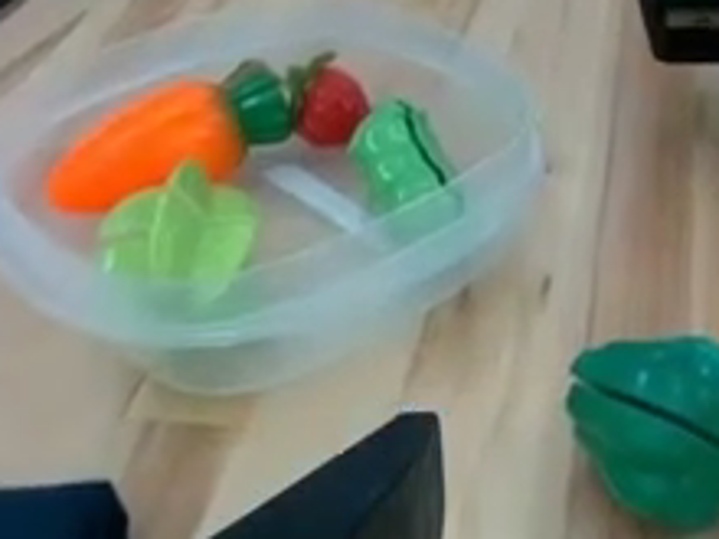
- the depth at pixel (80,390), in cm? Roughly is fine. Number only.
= 35
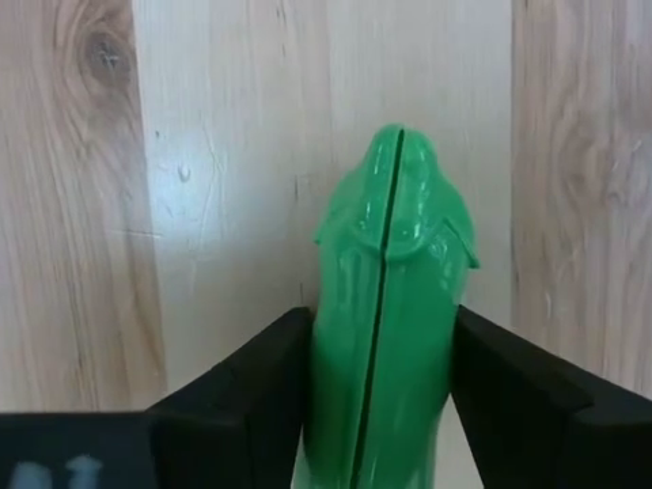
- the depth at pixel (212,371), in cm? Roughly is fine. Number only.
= 7
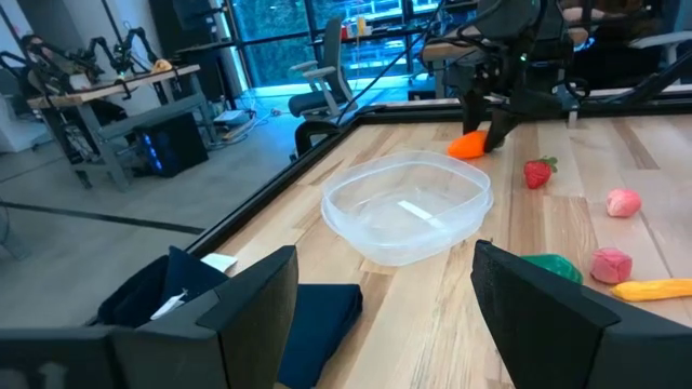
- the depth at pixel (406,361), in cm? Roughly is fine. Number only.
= 25
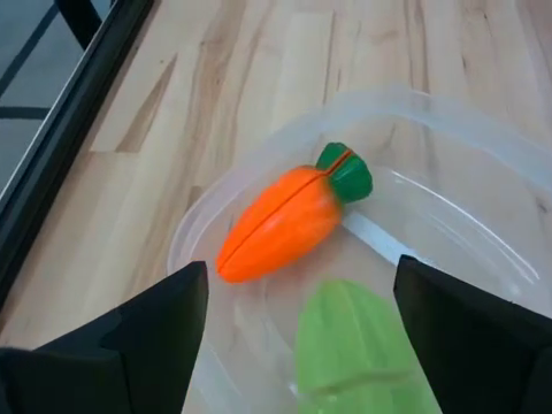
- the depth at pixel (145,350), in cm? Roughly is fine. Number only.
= 6
